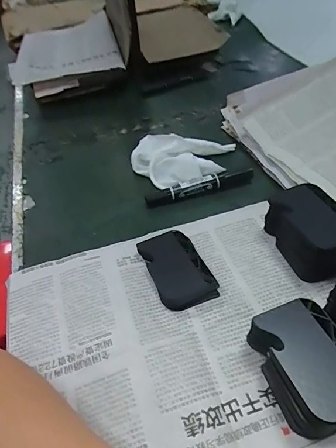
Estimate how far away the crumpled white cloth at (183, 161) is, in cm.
48.7
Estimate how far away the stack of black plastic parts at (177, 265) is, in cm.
36.5
